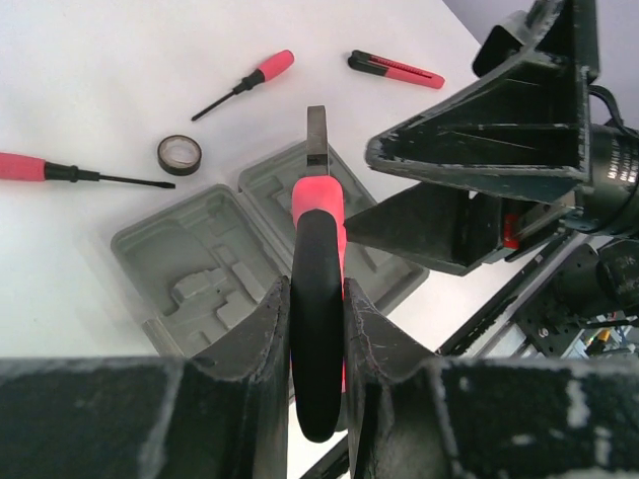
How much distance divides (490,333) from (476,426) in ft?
1.534

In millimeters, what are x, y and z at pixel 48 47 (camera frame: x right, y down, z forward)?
(-279, -198, 406)

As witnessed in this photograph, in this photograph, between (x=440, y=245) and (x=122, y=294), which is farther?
(x=122, y=294)

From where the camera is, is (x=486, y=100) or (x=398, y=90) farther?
(x=398, y=90)

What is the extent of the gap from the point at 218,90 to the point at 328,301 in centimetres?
40.0

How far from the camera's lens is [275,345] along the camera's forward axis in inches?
3.41

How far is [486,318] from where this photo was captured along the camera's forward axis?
0.457m

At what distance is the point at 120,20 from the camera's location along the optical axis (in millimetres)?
449

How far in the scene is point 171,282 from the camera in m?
0.348

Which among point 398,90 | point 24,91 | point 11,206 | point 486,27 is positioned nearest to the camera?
point 11,206

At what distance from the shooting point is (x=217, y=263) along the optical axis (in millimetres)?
367

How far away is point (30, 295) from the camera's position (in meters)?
0.313

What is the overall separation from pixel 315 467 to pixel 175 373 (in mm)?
351

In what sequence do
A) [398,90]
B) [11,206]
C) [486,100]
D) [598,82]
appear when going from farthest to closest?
[598,82] → [398,90] → [11,206] → [486,100]

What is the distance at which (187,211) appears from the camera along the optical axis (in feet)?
1.202

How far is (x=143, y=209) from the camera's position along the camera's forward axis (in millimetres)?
371

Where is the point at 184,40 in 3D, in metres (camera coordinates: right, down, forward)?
(-0.162, -0.238, 0.469)

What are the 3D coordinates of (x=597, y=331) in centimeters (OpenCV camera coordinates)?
(36.2, 12.0, 50.3)

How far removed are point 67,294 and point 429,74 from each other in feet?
1.763

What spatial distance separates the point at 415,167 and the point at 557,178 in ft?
0.166

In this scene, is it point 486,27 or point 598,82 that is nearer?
point 598,82

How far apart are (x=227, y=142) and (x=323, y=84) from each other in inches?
6.56

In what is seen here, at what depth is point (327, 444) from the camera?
34.5 cm
